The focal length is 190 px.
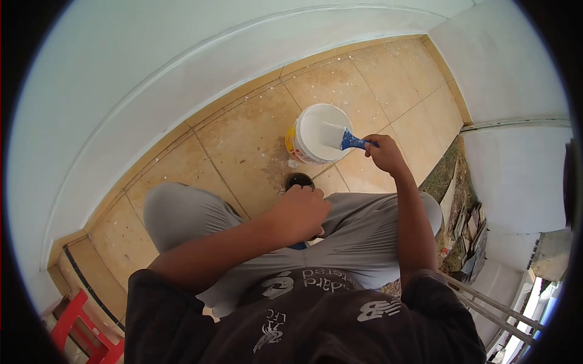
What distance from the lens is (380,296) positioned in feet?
0.715

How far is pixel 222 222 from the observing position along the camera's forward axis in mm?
316

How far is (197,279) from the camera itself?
0.758 feet

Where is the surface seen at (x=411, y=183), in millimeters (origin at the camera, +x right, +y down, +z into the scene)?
(242, -4, 325)

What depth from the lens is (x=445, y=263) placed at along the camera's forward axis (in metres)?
1.182

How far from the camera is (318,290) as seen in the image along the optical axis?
0.851ft

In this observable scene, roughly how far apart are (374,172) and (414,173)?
0.304 m

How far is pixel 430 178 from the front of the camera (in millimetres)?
1012

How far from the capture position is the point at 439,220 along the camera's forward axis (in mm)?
362

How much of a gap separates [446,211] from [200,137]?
168.4 centimetres

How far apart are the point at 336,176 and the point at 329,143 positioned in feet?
0.880

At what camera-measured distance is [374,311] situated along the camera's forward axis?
18.2cm

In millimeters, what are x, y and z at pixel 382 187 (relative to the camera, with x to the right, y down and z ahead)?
(431, 9, 821)

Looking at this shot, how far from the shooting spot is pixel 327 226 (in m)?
0.530

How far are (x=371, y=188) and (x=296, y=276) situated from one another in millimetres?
629

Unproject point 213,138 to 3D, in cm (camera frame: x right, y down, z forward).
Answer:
(-29.1, -17.4, 63.3)
